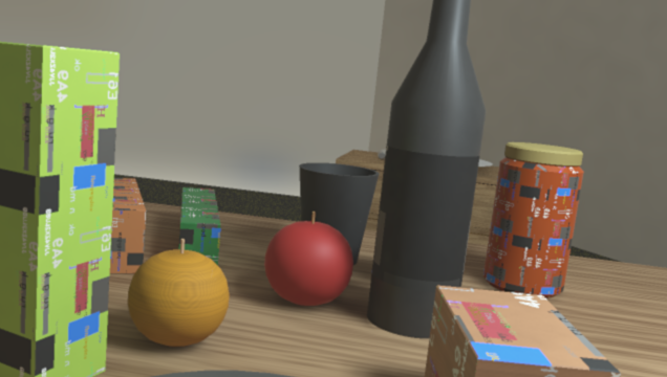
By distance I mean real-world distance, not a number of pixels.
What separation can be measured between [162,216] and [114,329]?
379 millimetres

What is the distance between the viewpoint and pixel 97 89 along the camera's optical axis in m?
0.377

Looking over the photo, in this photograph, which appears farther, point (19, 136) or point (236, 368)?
point (236, 368)

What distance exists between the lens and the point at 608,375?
336 millimetres

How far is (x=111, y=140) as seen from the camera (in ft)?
1.297

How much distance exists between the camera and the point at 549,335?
0.374 meters

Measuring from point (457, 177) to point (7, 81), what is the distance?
1.073 ft

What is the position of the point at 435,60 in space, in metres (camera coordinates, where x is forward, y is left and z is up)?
(0.522, -0.079, 0.100)

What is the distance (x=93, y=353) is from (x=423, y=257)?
10.11 inches

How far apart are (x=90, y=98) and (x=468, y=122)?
0.282 metres

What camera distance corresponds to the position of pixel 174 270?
1.481 feet

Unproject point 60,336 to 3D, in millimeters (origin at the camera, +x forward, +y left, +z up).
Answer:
(382, 161, -87)

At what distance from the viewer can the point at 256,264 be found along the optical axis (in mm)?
694

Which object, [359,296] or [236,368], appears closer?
[236,368]

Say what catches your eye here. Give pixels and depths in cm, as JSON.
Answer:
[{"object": "jar", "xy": [533, 219], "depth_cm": 66.5}, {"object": "box", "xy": [200, 222], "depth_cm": 66.0}, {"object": "bottle", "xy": [429, 165], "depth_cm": 51.9}]

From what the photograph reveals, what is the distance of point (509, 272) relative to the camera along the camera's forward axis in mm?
681

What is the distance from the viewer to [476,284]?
27.93 inches
